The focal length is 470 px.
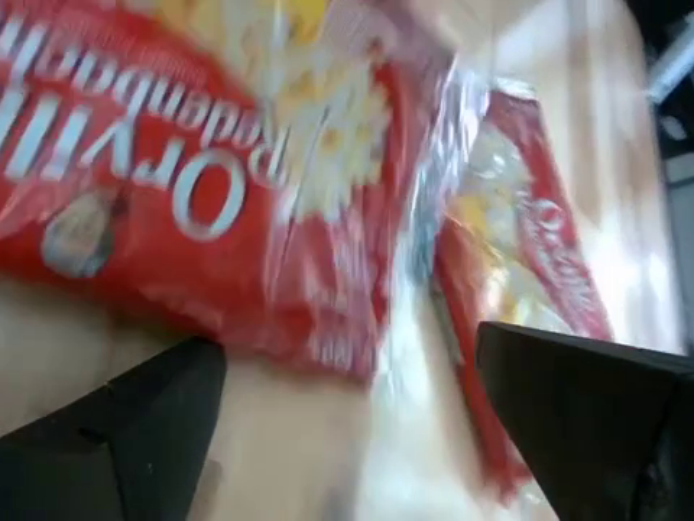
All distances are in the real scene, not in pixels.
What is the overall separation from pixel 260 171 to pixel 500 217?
111 millimetres

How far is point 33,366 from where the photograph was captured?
7.7 centimetres

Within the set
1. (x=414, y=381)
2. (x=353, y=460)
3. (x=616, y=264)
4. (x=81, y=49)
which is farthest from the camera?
(x=616, y=264)

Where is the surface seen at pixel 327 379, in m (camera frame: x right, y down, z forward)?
(-0.005, 0.032, 0.124)

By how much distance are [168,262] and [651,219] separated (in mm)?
405

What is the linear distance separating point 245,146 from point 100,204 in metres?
0.034

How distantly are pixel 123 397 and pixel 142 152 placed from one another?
0.147 feet

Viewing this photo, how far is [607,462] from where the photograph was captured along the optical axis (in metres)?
0.067

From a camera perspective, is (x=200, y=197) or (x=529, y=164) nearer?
(x=200, y=197)

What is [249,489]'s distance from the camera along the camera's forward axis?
0.103 m

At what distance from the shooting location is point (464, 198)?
0.567 feet

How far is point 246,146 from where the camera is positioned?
101 mm

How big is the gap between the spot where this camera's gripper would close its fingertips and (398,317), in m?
0.042

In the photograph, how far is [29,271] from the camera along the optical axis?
7.4cm

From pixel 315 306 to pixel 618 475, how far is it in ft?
0.212

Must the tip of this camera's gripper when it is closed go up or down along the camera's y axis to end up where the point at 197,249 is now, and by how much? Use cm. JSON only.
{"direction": "up", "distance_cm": 2.2}

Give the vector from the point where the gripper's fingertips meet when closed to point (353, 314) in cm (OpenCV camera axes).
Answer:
(0.1, -0.6, 1.0)

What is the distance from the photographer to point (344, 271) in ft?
0.389

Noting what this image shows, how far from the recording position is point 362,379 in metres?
0.133

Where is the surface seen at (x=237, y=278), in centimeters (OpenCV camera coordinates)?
(-2.3, 0.4, 9.5)

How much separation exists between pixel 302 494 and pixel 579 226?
0.231 metres

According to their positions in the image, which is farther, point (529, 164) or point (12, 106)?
point (529, 164)

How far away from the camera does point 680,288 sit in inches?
15.86

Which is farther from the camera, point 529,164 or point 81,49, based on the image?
point 529,164

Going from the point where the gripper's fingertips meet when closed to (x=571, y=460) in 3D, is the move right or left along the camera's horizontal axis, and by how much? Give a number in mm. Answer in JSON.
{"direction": "right", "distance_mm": 35}

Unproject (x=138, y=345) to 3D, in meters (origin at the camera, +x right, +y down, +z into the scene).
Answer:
(-0.042, 0.017, 0.090)

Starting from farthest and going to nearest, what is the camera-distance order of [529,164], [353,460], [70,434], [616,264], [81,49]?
[616,264], [529,164], [353,460], [81,49], [70,434]
